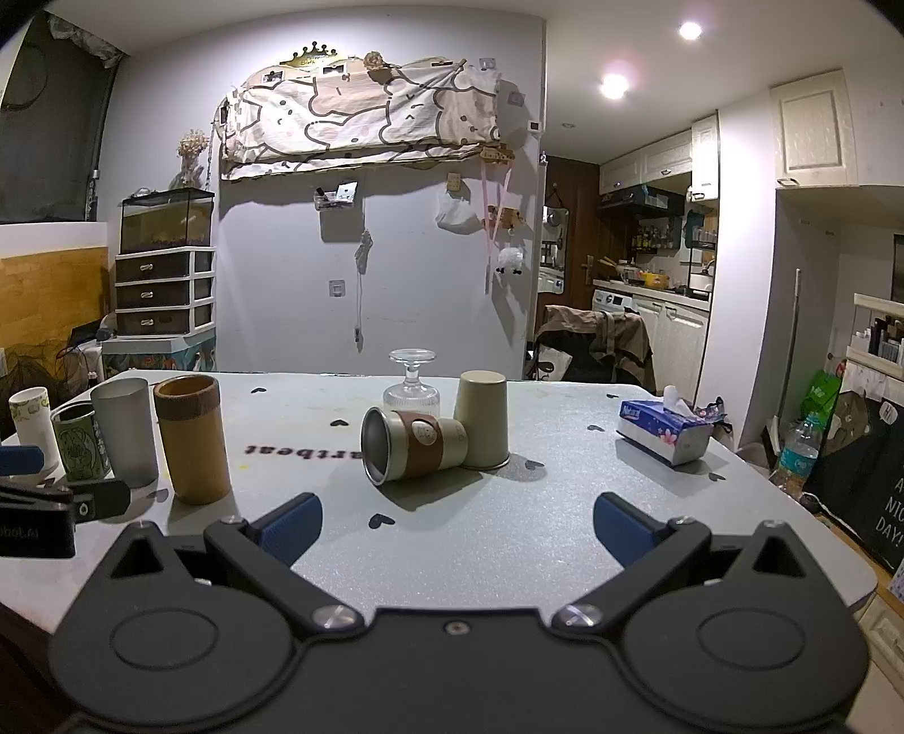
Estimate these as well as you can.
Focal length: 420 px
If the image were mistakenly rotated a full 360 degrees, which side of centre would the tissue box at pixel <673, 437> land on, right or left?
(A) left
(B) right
B
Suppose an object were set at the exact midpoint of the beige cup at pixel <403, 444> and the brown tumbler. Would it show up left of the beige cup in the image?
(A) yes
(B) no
A
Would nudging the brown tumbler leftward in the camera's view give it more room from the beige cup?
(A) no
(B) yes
B
